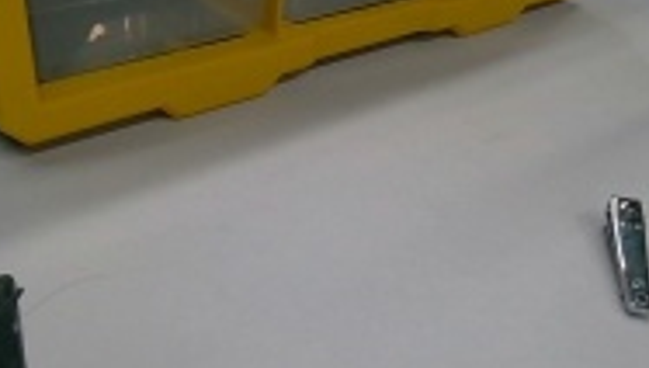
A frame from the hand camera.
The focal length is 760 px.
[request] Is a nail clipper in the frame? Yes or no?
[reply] Yes.
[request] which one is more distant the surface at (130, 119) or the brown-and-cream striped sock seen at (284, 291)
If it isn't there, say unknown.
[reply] unknown
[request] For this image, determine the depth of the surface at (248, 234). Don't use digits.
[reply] Two hundred seventy-four millimetres.
